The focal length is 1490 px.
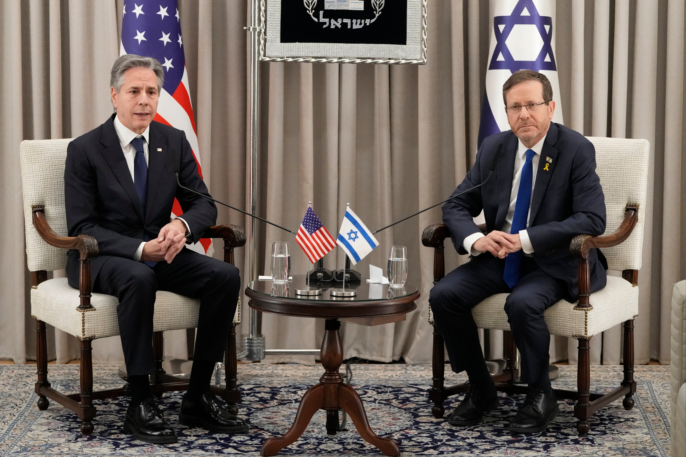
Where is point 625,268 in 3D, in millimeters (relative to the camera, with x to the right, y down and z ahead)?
(1203, 169, 6324)

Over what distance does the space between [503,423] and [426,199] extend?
7.04 ft

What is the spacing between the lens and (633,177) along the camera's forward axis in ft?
20.5

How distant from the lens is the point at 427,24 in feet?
25.6

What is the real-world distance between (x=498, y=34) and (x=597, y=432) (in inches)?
86.7

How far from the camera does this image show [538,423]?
18.4ft

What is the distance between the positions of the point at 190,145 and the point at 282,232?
49.5 inches

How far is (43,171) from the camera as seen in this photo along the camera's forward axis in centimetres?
609

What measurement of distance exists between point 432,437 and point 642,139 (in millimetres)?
1704

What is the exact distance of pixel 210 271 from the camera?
5812mm

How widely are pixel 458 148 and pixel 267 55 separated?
1.22 metres

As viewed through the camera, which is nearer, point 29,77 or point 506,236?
point 506,236

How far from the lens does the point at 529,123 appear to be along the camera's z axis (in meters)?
6.03

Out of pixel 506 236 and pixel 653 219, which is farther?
pixel 653 219

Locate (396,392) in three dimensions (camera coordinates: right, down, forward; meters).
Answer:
(0.24, 0.75, 6.80)

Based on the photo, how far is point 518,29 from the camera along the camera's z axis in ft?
22.9

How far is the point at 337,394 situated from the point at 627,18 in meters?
3.26

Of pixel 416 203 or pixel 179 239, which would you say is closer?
pixel 179 239

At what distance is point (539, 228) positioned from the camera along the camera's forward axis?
5770 millimetres

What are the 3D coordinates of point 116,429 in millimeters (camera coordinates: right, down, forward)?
(-872, 772, 5711)

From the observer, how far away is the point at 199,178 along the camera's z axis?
640cm
